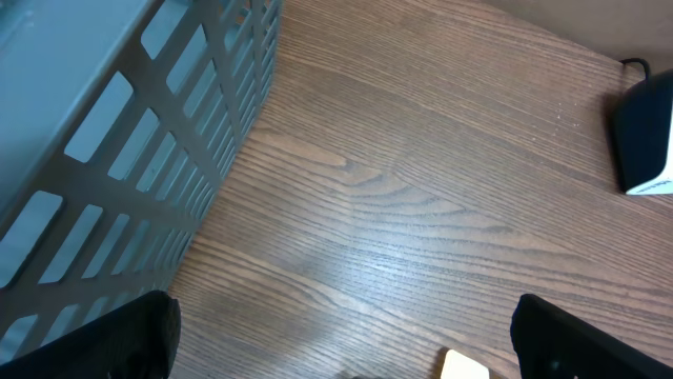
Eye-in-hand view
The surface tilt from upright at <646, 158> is 7 degrees.
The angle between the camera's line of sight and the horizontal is 75 degrees.
